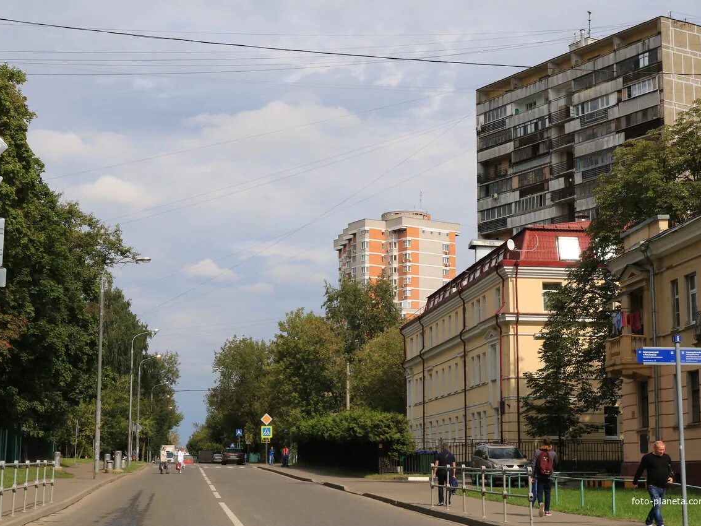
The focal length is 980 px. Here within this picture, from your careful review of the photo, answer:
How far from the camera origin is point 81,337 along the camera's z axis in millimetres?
48958

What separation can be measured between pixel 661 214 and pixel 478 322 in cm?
1895

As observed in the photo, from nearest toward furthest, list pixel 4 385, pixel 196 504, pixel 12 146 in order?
pixel 196 504 < pixel 12 146 < pixel 4 385

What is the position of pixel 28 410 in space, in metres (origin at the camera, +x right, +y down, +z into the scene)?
(-14.43, 6.62, 43.66)

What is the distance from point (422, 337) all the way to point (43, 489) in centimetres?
4849

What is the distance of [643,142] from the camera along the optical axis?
39528 mm

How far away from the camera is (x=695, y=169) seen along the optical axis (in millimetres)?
39021

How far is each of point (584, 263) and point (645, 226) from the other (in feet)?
30.8

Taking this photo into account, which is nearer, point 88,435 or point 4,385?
point 4,385

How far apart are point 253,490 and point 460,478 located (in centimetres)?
1248

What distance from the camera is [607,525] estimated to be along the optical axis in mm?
18312

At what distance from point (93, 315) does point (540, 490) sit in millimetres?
36966

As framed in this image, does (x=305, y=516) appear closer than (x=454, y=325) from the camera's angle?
Yes

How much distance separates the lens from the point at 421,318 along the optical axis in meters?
69.0

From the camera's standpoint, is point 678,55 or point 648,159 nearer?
point 648,159

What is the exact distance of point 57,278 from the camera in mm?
44989

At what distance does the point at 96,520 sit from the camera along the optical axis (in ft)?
64.1

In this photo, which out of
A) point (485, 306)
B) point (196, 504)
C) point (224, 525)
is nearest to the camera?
point (224, 525)

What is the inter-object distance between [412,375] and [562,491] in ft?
143

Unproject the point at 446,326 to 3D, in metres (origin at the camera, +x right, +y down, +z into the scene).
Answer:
(6.22, 4.12, 63.52)

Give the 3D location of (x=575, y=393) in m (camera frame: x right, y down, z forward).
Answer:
(10.83, 6.26, 47.14)

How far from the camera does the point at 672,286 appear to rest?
30.8 metres

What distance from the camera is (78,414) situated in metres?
67.6
